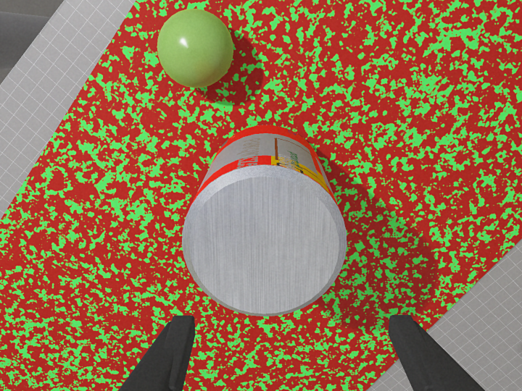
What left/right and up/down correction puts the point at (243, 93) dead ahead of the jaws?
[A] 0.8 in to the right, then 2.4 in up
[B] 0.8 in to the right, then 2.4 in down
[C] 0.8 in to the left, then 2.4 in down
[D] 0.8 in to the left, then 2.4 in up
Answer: D
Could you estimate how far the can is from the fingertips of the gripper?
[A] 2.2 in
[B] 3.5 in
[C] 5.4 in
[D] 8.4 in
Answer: A
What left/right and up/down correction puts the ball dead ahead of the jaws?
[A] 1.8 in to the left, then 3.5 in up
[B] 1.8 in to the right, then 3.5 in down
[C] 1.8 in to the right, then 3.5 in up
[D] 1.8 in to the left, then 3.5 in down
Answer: A
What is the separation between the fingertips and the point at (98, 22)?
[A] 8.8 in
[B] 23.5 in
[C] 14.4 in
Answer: A
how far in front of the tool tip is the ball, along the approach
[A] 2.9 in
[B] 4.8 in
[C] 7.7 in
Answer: B
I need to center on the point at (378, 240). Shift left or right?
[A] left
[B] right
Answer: B
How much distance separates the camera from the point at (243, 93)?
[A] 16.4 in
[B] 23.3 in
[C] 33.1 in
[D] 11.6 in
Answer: D
